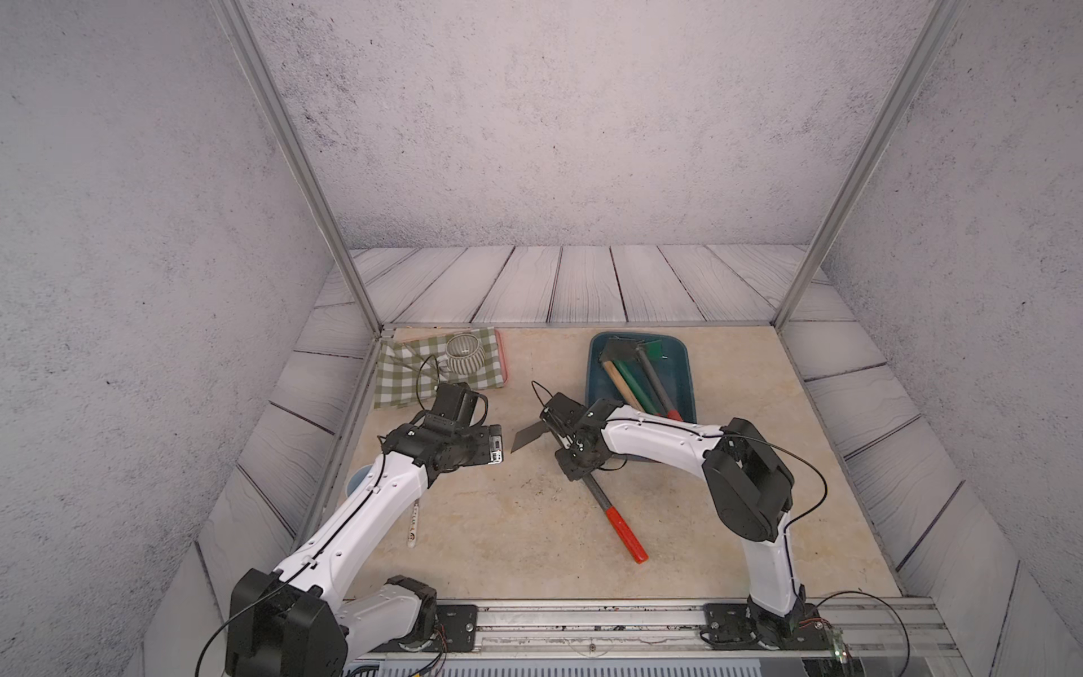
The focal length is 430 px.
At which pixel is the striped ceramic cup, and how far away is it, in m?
(465, 355), 1.062 m
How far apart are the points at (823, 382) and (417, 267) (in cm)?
109.1
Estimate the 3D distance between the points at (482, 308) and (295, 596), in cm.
89.9
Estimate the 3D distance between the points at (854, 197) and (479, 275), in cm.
89.9
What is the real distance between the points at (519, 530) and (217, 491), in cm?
52.3
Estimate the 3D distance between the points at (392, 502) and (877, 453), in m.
0.96
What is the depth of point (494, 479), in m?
0.93
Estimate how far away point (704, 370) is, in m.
1.13
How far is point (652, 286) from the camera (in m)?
1.18
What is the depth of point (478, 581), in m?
0.81
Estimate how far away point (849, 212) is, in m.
0.97
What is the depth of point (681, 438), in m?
0.56
